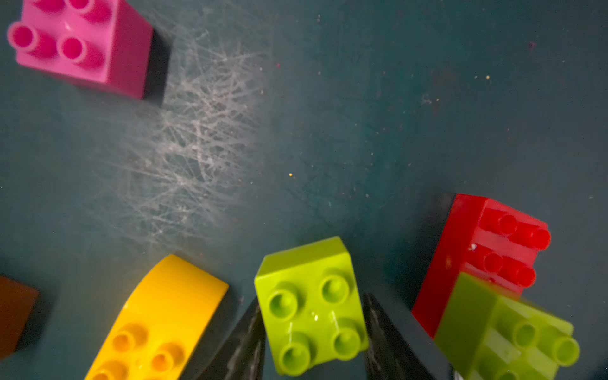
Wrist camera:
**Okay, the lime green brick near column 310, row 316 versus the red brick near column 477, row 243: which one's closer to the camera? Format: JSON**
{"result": "lime green brick"}

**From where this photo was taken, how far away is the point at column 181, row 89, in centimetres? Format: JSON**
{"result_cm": 10.1}

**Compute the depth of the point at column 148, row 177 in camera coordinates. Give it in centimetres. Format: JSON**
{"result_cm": 10.2}

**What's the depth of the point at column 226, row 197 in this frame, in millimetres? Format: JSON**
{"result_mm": 105}

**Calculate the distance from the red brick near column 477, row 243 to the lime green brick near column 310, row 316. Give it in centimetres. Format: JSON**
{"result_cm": 7.9}

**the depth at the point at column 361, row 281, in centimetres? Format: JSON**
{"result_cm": 11.1}

